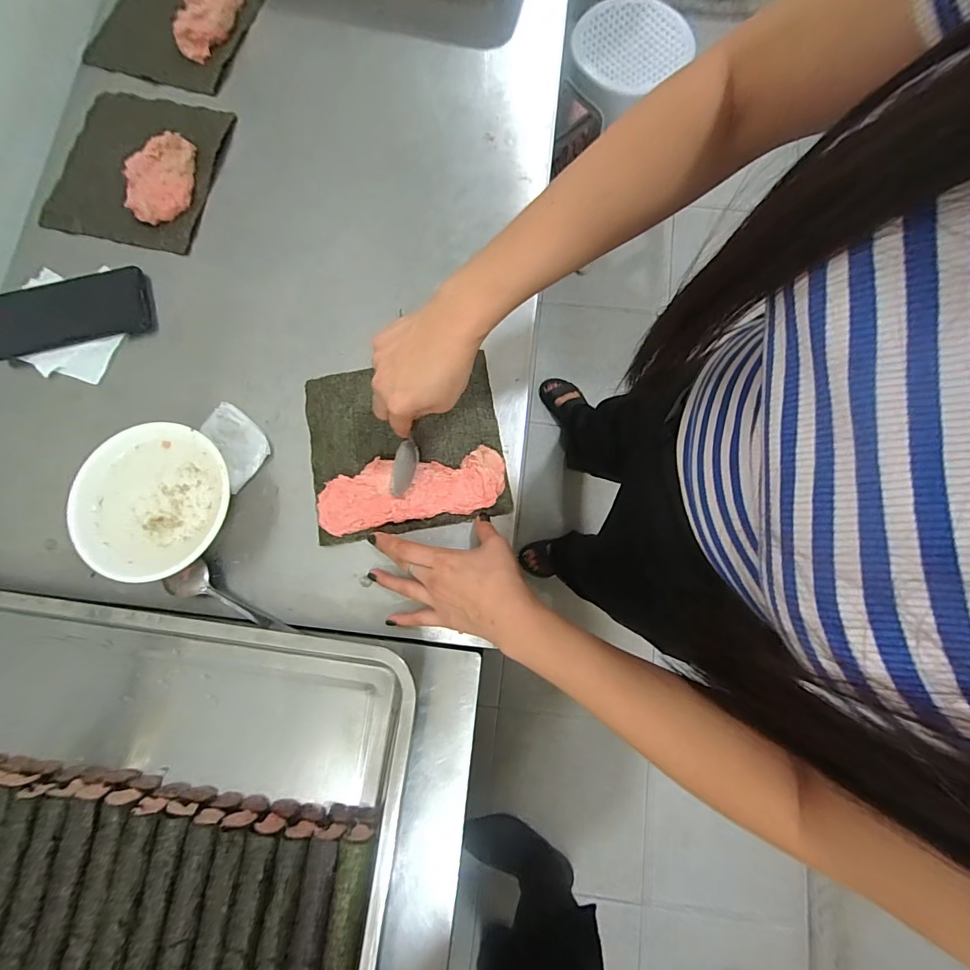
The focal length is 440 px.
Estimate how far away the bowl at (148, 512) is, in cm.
42.6
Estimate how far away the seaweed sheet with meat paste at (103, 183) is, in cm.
51.0
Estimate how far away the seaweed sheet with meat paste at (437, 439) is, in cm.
44.5
